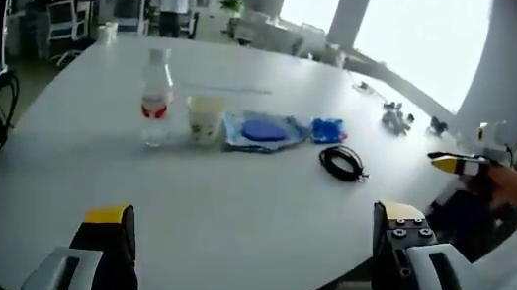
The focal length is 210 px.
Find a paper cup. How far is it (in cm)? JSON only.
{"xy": [202, 125], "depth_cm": 36.5}
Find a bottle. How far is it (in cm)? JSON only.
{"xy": [158, 82], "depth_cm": 30.1}
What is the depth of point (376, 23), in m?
2.239
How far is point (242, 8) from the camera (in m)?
3.247
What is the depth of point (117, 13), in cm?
200.3
